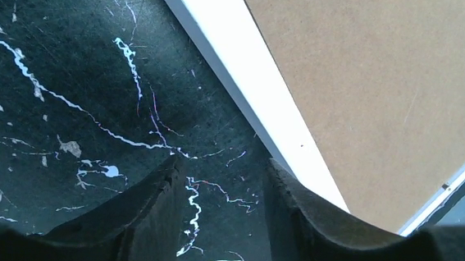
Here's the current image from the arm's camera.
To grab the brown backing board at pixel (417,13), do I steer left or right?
Right
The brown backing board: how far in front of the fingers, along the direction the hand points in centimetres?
7.3 cm
